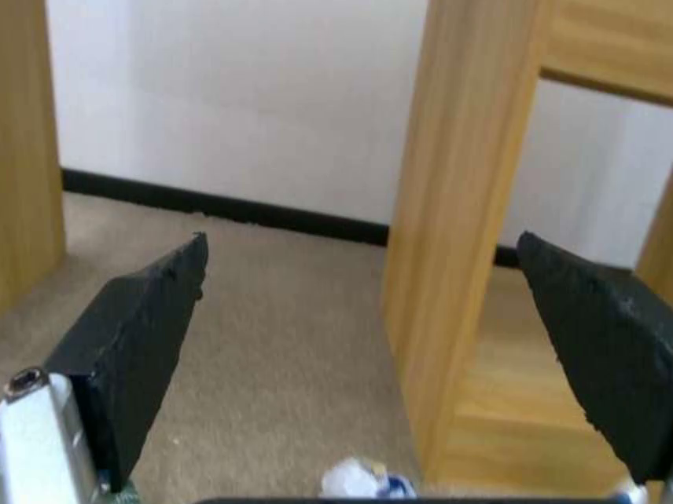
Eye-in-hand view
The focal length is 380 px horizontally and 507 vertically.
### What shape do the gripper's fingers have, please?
Tapered, narrowing towards the tips.

### Range to the spot at pixel (x=524, y=421)? In inches, please. Digits only.
17.5

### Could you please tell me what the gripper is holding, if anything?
Nothing; it's empty.

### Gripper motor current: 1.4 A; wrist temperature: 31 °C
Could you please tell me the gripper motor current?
1.4 A

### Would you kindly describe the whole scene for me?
The view looks across a beige floor towards a white wall with a black strip along its base. Light wooden furniture stands on the left and right, and a small crumpled white and blue item lies near the bottom edge. Two dark gripper fingers reach in from the sides.

### Say the depth of the spot near (x=361, y=480). In inches, please. Digits only.
15.9

